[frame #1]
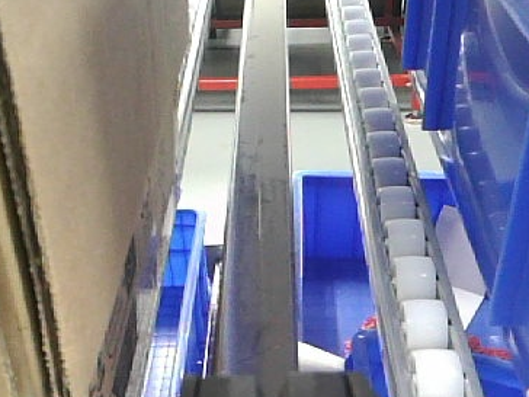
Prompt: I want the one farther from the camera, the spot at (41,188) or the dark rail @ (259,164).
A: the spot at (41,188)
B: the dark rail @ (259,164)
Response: B

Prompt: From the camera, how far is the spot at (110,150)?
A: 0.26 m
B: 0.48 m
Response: A

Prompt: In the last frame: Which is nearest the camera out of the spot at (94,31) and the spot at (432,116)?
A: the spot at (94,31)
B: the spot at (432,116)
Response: A

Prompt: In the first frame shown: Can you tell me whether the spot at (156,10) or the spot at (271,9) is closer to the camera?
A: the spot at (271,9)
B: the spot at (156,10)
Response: B

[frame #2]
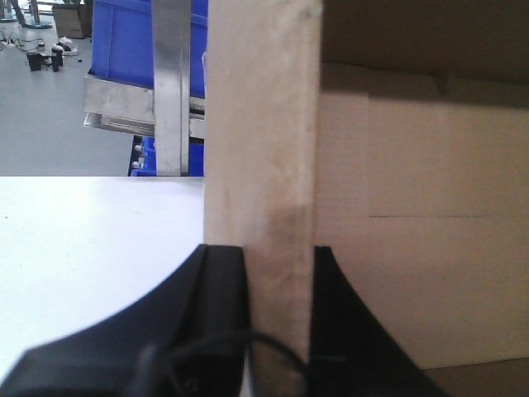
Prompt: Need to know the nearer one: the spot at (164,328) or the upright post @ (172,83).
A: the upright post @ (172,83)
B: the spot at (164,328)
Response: B

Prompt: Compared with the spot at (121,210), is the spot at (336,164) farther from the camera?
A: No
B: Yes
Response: A

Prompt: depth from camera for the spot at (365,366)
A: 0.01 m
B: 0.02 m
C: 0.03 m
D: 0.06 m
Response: D

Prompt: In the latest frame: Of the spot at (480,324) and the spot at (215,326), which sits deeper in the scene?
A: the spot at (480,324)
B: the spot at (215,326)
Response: A

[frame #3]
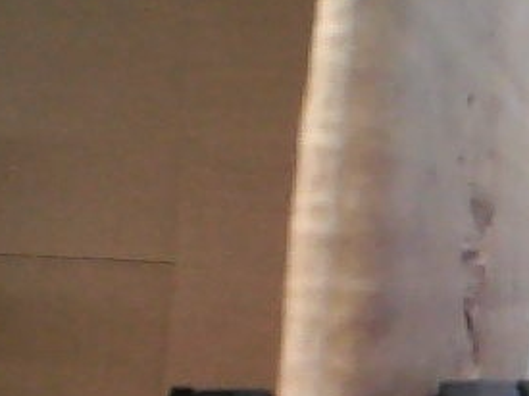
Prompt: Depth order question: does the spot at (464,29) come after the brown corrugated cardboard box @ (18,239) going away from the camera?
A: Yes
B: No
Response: B

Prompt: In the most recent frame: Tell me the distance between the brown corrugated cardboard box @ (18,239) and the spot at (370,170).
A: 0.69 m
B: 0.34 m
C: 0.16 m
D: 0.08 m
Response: B

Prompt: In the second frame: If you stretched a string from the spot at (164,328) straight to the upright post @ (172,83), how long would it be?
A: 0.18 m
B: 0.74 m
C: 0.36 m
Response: B

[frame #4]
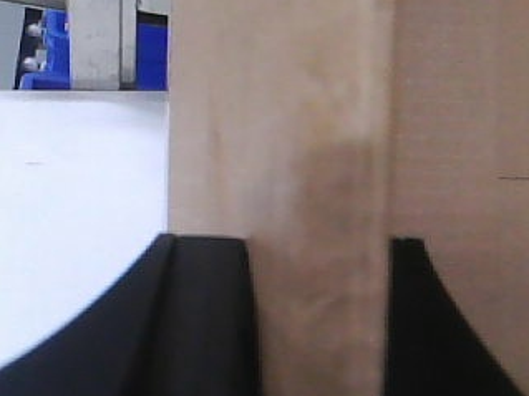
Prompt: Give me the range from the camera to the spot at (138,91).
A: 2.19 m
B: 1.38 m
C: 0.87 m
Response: C

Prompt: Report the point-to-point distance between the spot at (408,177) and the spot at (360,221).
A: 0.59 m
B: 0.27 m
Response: B

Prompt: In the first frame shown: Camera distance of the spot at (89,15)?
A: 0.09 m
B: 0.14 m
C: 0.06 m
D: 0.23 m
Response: D

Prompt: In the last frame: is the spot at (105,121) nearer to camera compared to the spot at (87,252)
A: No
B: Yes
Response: A

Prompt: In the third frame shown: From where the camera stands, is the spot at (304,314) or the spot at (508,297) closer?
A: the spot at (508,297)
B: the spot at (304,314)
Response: B

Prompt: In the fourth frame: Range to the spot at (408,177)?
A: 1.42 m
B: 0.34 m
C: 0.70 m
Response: B

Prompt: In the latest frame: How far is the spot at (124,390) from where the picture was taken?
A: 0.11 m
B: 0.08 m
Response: B

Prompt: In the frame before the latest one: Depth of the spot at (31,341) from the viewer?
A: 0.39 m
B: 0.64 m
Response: A

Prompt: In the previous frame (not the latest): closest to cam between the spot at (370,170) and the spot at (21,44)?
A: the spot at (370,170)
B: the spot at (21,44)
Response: A

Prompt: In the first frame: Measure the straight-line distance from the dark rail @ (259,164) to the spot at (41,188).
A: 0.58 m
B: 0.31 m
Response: B

